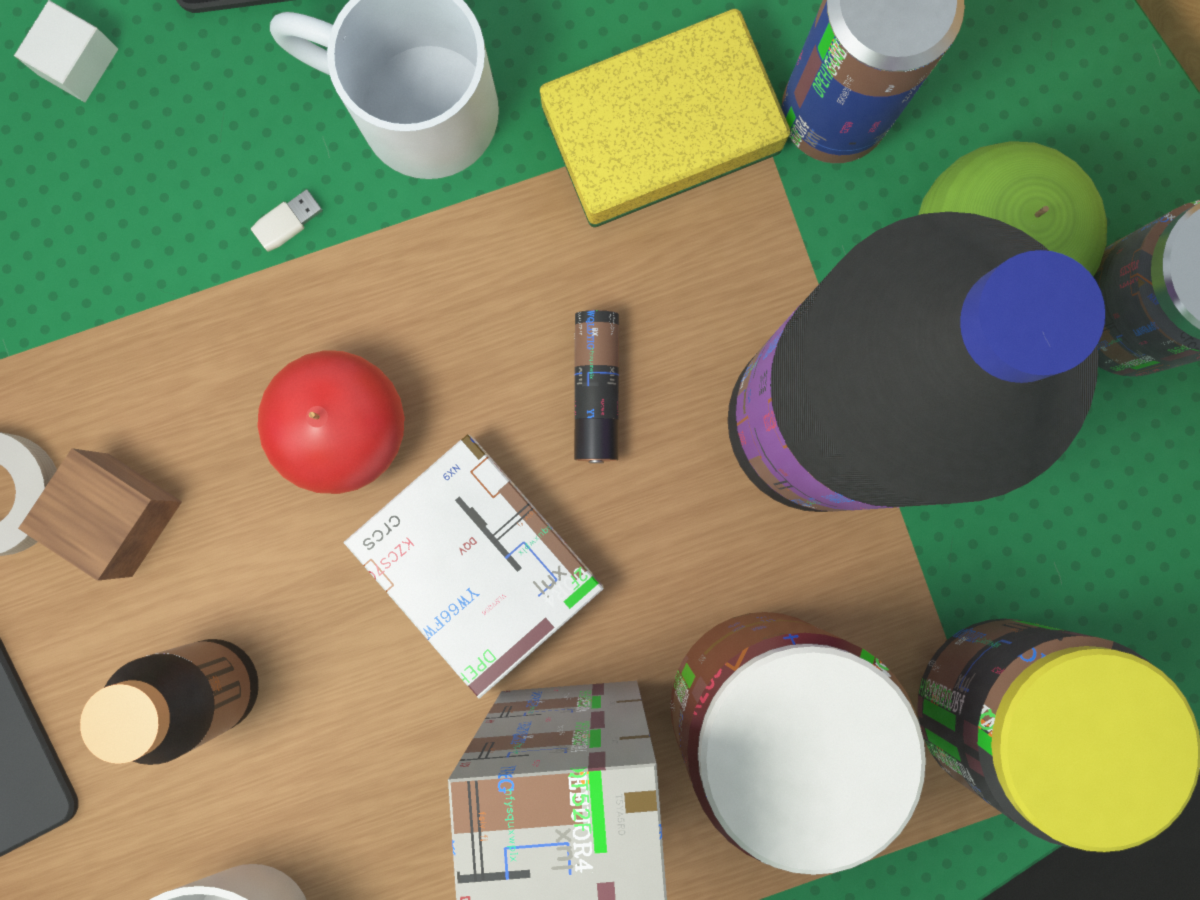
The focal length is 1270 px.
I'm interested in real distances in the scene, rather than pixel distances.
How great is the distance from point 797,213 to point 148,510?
33.5 cm

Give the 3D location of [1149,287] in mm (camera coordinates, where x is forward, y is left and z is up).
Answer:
(525, -226, 67)

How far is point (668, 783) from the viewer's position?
603mm

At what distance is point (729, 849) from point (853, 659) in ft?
0.589

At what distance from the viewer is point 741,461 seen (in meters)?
0.599

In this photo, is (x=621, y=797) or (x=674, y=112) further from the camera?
(x=674, y=112)

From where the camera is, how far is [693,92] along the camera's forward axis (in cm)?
59.2

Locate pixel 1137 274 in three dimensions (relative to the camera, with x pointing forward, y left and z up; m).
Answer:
(0.528, -0.223, 0.073)

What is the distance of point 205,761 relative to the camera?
604 millimetres

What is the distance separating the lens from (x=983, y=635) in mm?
568

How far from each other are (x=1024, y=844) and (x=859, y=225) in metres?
0.305

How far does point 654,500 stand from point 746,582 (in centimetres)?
5.9

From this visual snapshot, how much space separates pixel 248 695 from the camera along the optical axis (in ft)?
1.932

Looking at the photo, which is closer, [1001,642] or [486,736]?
[486,736]

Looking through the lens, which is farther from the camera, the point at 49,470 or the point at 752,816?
the point at 49,470

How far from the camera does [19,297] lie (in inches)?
24.32

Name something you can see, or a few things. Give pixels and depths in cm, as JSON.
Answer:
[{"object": "box", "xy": [559, 799], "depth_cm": 39.3}, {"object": "jar", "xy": [1061, 732], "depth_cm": 48.4}]

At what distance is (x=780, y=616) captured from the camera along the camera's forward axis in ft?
1.893
